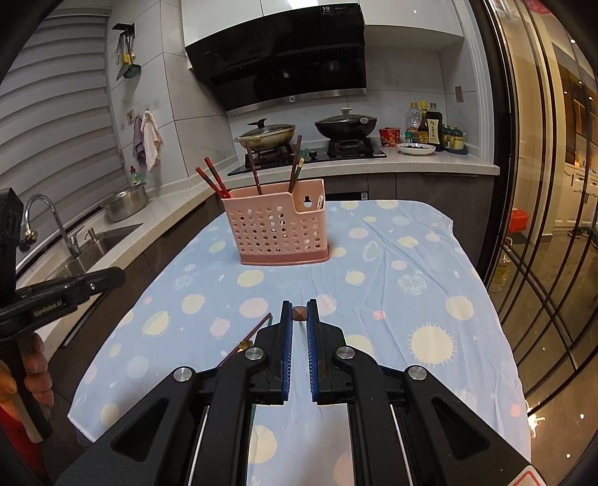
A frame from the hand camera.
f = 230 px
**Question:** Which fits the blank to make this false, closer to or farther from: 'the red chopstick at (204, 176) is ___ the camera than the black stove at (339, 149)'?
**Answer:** Farther from

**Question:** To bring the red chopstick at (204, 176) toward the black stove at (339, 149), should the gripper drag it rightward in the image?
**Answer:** Yes

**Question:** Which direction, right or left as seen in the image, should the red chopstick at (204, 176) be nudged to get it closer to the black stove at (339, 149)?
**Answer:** Right

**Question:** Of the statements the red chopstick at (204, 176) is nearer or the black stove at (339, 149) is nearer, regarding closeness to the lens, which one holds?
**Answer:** The red chopstick is nearer

